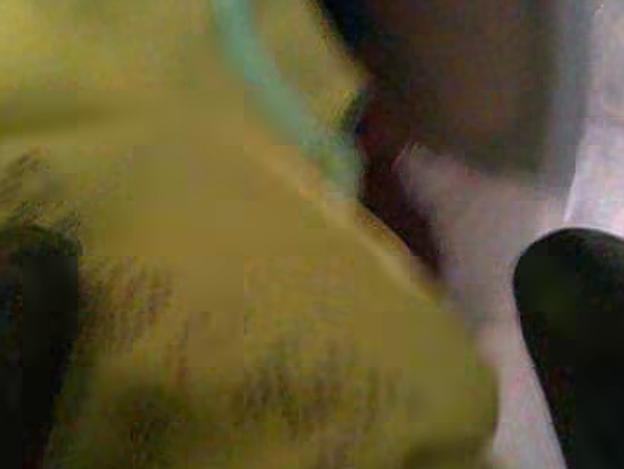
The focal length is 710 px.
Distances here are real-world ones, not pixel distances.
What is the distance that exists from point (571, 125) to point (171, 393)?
0.441 feet

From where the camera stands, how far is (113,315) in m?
0.097

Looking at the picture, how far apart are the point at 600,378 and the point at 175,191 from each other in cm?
6.2

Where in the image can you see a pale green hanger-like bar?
(235, 23)

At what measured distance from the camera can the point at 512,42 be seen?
199 millimetres

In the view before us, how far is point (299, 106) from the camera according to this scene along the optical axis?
0.513 ft

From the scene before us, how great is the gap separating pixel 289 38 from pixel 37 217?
0.082 metres

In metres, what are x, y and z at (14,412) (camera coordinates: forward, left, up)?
(0.074, 0.033, -0.020)

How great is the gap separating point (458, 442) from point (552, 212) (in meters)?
0.100

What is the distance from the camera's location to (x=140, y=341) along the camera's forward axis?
0.096 metres

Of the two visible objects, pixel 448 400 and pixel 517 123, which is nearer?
pixel 448 400

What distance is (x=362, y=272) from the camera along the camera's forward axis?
0.100 m

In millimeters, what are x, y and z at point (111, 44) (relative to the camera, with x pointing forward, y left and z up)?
(113, 33, 31)

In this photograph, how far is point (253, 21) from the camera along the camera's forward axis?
0.147 metres

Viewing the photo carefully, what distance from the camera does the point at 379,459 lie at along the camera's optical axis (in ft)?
0.286

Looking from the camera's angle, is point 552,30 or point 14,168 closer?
point 14,168

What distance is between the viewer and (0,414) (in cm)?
7.0
